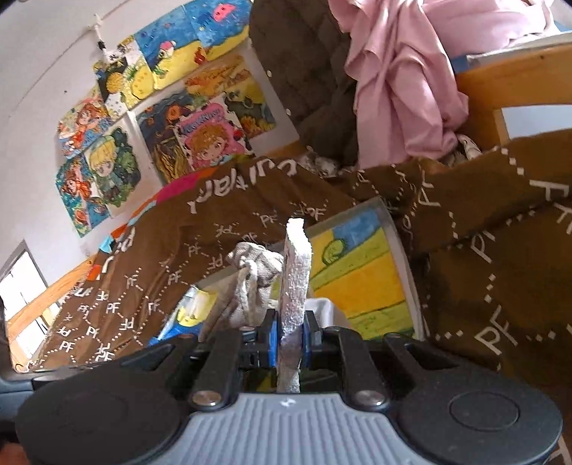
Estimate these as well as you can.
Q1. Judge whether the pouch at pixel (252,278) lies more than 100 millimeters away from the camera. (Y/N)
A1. Y

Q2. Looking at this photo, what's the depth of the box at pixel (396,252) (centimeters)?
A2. Approximately 27.4 centimeters

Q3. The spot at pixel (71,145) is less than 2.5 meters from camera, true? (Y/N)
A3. Y

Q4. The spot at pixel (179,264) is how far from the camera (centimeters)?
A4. Approximately 56.2 centimeters

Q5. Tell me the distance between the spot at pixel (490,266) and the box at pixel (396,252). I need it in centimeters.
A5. Approximately 12.7 centimeters

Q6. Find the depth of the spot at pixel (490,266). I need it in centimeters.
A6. Approximately 14.9 centimeters

